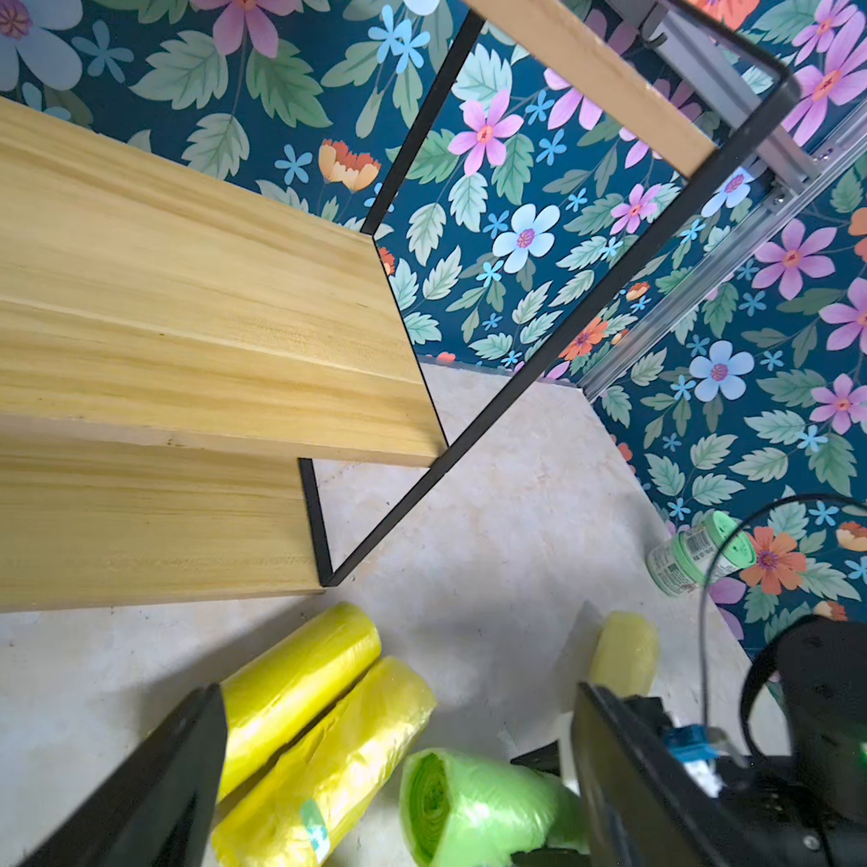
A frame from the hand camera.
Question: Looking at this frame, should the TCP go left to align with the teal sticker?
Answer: Yes

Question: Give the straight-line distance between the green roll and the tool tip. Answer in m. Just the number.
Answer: 0.201

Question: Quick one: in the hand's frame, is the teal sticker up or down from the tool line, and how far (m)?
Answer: down 0.193

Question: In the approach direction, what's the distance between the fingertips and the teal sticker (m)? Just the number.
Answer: 0.079

